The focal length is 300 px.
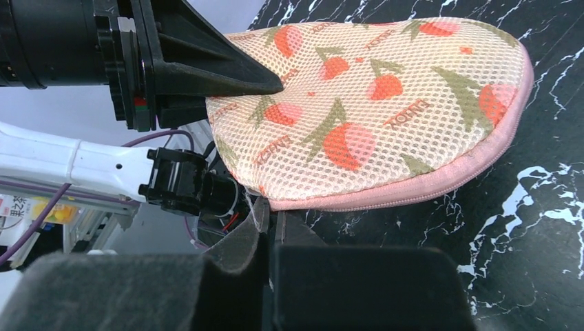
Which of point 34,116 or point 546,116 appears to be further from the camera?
point 34,116

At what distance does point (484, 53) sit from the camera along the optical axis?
5.79 inches

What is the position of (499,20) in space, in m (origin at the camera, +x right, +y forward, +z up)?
(0.219, 0.312, 0.156)

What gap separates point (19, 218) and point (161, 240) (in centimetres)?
80.9

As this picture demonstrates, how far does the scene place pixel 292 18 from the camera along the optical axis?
54.2 centimetres

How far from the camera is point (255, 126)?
158mm

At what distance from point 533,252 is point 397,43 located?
0.206 m

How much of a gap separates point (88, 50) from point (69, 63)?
0.038 ft

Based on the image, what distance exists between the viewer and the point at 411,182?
0.408 ft

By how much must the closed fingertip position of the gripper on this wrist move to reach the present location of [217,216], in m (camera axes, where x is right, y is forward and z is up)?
(-0.112, 0.326, -0.059)

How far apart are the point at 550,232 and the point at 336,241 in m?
0.198

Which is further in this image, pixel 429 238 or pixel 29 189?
pixel 29 189

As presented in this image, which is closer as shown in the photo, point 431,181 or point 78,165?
point 431,181

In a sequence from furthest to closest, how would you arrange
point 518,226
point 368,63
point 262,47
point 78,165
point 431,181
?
point 78,165, point 518,226, point 262,47, point 368,63, point 431,181

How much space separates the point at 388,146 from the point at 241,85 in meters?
0.095

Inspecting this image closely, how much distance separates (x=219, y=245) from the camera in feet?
0.281

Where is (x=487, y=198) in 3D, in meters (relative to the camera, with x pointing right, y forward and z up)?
(0.179, 0.272, -0.027)

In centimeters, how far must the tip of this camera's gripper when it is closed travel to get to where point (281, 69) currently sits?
9.9

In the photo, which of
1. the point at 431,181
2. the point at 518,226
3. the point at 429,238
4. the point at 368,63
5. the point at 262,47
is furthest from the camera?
the point at 429,238

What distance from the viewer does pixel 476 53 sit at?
149mm

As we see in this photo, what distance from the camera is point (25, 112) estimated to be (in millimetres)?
532

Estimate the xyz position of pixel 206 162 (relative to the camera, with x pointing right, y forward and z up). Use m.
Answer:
(-0.120, 0.417, 0.009)

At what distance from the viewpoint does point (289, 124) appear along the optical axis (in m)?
0.156

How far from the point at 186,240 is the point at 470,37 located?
52.5cm

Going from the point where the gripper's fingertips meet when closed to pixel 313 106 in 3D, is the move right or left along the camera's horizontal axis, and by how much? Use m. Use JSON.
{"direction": "right", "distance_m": 0.019}

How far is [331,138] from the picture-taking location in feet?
0.474

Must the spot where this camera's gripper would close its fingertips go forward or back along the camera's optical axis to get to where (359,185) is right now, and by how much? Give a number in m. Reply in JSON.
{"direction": "back", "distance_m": 0.022}
